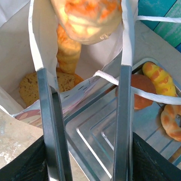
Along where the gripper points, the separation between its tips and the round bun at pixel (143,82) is 27.3 cm.
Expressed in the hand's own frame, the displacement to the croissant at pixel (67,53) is 4.1 cm left, 0.3 cm up and 21.4 cm forward.
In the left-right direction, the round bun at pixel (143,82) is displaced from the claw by 13.7 cm right.
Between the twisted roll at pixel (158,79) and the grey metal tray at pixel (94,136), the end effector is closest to the grey metal tray.
